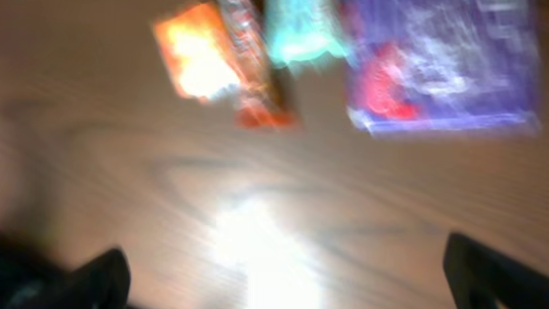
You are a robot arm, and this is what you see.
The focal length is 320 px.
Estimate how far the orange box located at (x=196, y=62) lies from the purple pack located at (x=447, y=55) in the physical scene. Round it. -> approx. 20 cm
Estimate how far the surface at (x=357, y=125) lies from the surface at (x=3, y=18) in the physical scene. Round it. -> approx. 39 cm
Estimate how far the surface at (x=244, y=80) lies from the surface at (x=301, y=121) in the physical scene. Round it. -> approx. 7 cm
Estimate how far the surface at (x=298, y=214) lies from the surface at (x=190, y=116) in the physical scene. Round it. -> approx. 14 cm
